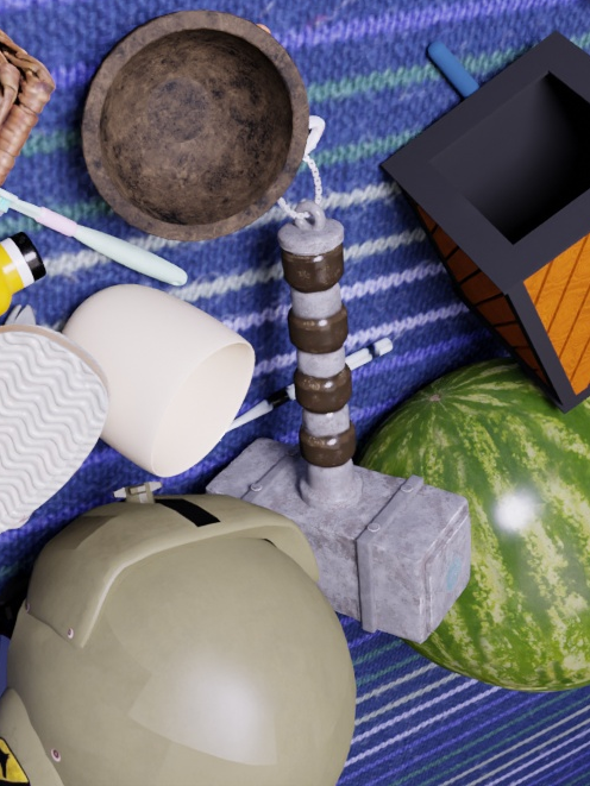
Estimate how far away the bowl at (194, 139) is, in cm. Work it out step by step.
Edges: (80, 126), (309, 125)
Physical size across the line of sight ≈ 12.4 cm
Size in the image = √((309 - 80)² + (126 - 125)²) = 229 px
Focal length ≈ 1090 px
Depth = focal length × physical size / size in the image = 1090 × 12.4 / 229 = 59.0 cm
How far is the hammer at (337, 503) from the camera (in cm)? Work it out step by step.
Edges: (281, 201), (460, 596)
Physical size across the line of sight ≈ 28.3 cm
Size in the image = √((460 - 281)² + (596 - 201)²) = 434 px
Depth = focal length × physical size / size in the image = 1090 × 28.3 / 434 = 71.1 cm
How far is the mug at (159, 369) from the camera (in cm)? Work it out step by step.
Edges: (68, 319), (229, 426)
Physical size across the line of sight ≈ 11.9 cm
Size in the image = √((229 - 68)² + (426 - 319)²) = 193 px
Depth = focal length × physical size / size in the image = 1090 × 11.9 / 193 = 67.2 cm
